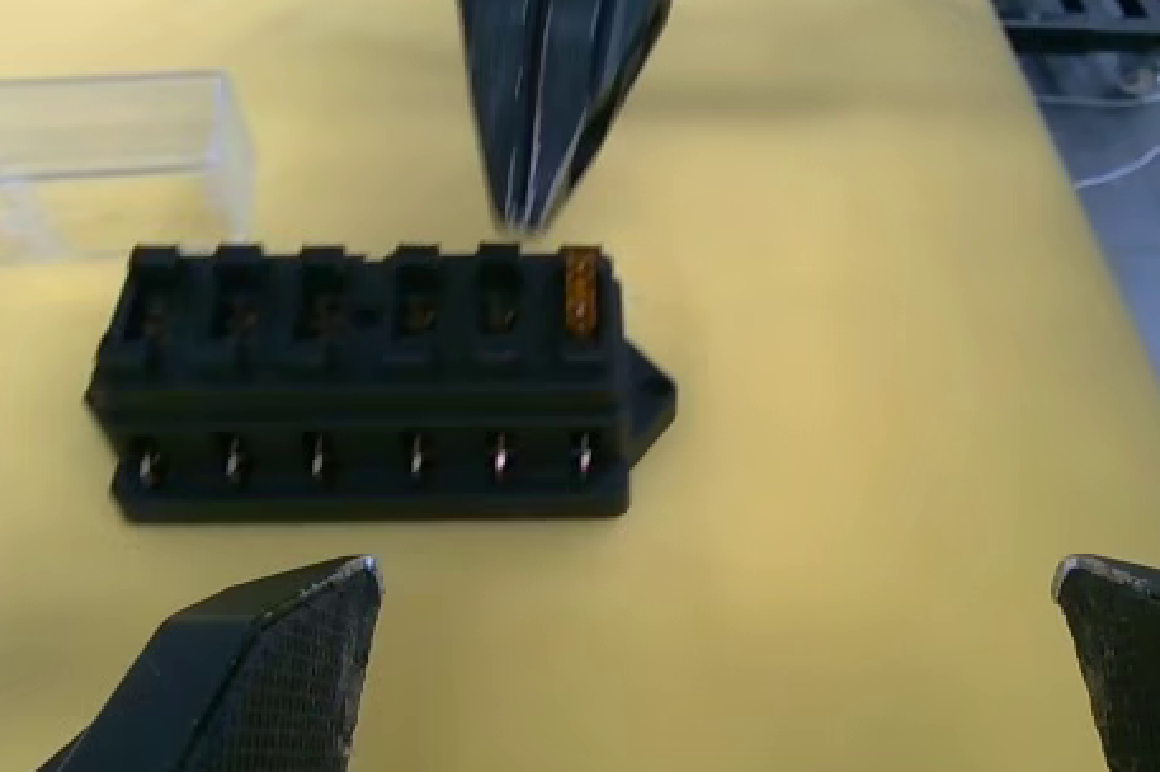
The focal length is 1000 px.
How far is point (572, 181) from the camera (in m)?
0.149
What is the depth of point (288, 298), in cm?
17.4
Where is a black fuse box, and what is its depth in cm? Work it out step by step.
Pixel: (326, 384)
Endpoints: (92, 383), (671, 383)
Size in the image = 671 - 92 = 579 px
Real size ≈ 10.1 cm
Distance from the camera = focal length · real size / size in the image = 1000 · 10.1 / 579 = 17.4 cm
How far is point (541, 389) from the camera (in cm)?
16.5
